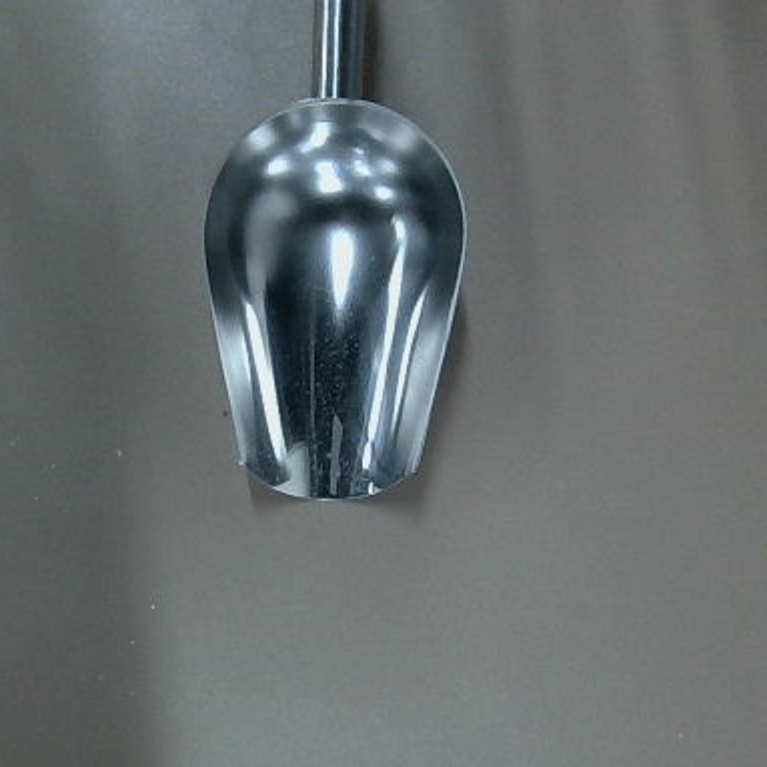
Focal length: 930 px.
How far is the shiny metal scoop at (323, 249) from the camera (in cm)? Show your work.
Physical size ≈ 9.4 cm
Edge pixels: (207, 249), (463, 249)
Size in the image = 463 - 207 = 256 px
Depth = focal length · physical size / size in the image = 930 · 9.4 / 256 = 34.1 cm
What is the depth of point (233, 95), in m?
0.38
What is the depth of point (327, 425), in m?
0.35
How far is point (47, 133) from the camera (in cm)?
37.8
